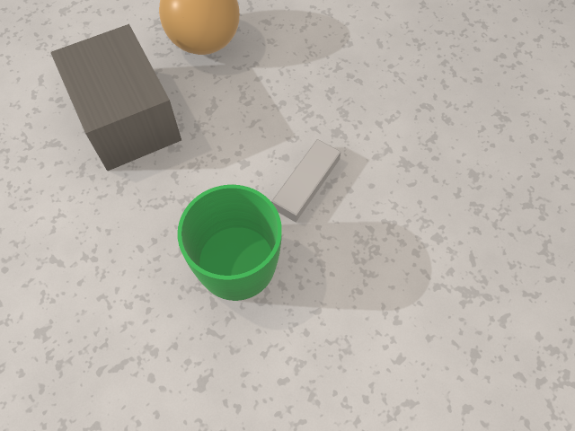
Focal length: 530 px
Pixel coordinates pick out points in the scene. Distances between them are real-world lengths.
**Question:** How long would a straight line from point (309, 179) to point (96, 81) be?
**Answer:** 14.7 cm

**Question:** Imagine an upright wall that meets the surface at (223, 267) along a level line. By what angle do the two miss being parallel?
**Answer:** 90 deg

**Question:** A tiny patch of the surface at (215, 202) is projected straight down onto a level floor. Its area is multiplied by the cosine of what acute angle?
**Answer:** 88 deg

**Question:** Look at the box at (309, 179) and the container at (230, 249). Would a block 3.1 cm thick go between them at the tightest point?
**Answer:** No

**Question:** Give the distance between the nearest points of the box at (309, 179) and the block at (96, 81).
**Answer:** 8.1 cm

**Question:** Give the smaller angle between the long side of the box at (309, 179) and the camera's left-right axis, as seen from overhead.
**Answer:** 58 deg

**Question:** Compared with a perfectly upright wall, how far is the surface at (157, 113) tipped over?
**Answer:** 0 deg

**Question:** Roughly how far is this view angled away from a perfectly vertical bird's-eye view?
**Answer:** 26 deg

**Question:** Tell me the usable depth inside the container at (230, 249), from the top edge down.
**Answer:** 4.5 cm

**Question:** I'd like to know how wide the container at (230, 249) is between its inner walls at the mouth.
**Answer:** 5.1 cm

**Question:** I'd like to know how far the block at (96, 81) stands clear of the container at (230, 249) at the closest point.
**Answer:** 7.1 cm

